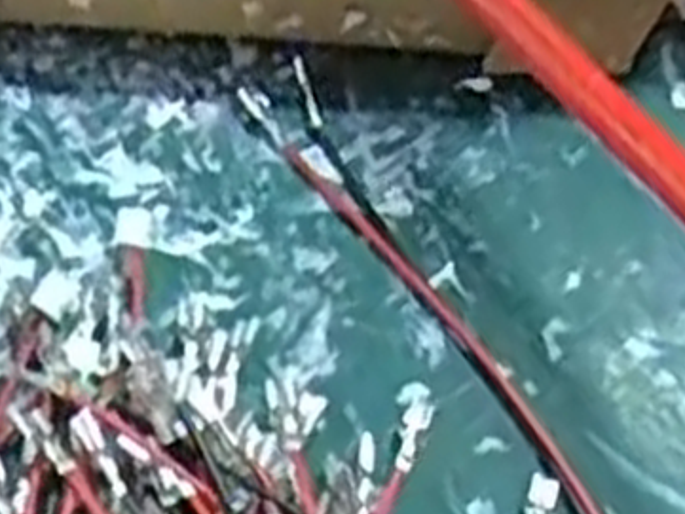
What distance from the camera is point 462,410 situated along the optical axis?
30.3 cm

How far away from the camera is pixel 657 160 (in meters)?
0.258

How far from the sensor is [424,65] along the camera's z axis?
13.27 inches

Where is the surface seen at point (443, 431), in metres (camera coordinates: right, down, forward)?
(0.020, 0.035, 0.301)

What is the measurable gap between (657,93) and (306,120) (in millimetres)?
79

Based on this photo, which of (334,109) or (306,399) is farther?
(334,109)

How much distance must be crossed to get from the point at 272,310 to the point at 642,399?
0.258 feet

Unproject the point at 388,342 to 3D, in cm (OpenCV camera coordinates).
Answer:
(0.9, 1.8, 30.9)

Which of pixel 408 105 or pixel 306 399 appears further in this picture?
pixel 408 105

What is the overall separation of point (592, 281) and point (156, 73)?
0.108 metres

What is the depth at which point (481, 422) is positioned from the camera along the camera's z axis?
302mm

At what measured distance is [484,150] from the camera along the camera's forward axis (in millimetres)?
327

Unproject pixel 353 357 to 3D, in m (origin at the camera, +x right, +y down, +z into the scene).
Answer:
(0.002, 0.021, 0.308)

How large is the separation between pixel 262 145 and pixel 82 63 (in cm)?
4.6

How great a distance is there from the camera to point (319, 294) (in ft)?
1.028

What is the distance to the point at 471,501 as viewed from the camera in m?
0.294

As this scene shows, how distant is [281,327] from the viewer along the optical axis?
31.0cm

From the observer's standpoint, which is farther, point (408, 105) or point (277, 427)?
point (408, 105)

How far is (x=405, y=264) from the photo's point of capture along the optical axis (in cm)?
31.5

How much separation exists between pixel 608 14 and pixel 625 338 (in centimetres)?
7.0
